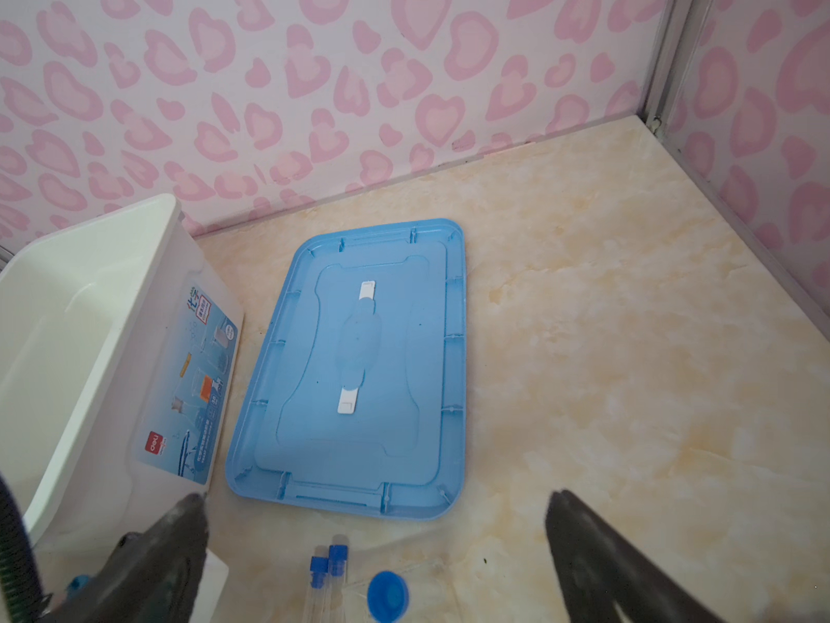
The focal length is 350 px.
Input: Suppose a person claims the blue cap at x=387, y=587 is closer to the lens than the blue lid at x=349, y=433. Is that person wrong or right?
Output: Right
Input: Applying a synthetic depth-of-field filter focused right near the lens, which would lose more detail, the blue cap at x=387, y=587 or the blue lid?
Output: The blue lid
